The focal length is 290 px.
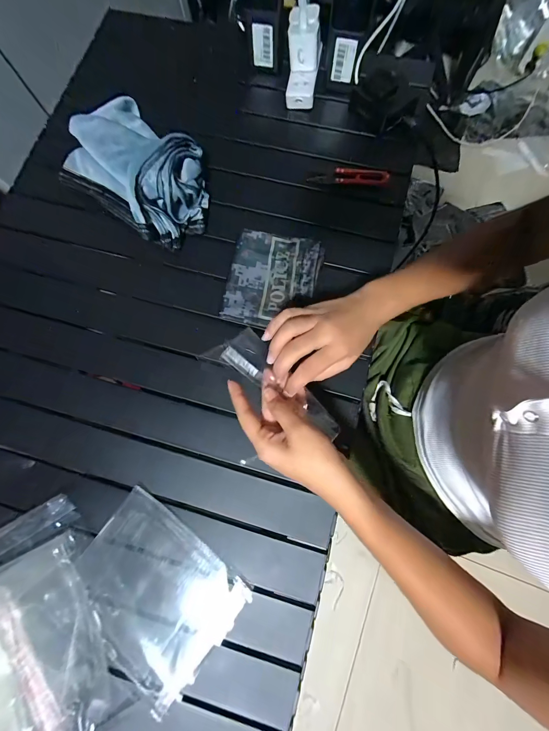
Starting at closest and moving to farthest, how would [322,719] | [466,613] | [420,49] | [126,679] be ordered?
[466,613] < [126,679] < [322,719] < [420,49]

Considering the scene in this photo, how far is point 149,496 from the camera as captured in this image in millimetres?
347

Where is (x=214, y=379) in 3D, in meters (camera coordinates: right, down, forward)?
(-0.078, 0.018, 0.376)

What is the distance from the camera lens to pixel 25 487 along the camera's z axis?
355mm

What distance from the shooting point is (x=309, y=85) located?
440 millimetres

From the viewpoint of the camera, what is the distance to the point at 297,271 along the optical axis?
0.382 m

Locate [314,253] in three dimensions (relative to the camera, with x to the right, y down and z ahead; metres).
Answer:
(0.052, -0.147, 0.380)

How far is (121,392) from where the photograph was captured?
37.5 centimetres

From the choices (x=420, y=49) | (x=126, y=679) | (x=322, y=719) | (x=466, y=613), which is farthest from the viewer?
(x=420, y=49)

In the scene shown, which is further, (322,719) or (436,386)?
(322,719)

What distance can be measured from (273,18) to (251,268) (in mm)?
365

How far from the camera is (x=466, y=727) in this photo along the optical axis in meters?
0.657

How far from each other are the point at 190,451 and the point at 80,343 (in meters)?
0.212

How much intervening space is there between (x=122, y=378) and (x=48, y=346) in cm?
11.6

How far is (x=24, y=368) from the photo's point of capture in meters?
0.386

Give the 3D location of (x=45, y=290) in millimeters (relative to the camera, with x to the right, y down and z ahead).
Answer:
(-323, -106, 410)

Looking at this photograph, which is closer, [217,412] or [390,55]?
[217,412]

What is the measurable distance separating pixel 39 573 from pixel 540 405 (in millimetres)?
507

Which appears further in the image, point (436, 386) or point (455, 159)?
point (455, 159)

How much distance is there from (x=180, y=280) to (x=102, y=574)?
0.374 m

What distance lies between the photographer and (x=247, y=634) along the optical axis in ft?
1.046

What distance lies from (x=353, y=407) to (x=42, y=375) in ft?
1.344

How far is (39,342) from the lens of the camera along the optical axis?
393mm
